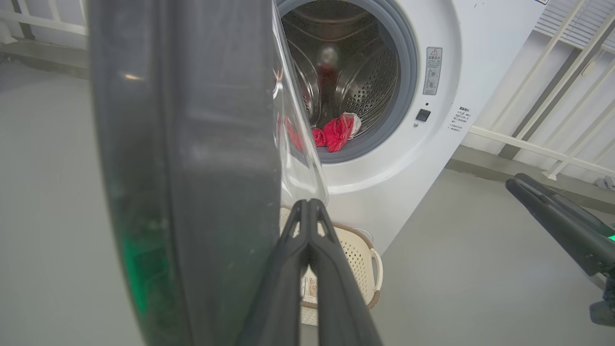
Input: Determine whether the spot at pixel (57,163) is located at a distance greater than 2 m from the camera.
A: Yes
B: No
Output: B
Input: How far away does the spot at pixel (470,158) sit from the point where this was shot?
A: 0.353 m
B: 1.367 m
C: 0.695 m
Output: B
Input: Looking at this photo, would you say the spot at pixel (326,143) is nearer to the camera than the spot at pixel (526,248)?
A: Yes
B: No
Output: A
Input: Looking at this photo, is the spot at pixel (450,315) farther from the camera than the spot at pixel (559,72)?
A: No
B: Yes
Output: A
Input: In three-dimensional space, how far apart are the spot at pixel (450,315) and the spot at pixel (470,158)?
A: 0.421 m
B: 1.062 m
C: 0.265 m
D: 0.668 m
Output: B
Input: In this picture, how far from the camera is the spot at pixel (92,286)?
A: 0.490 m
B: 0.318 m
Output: A
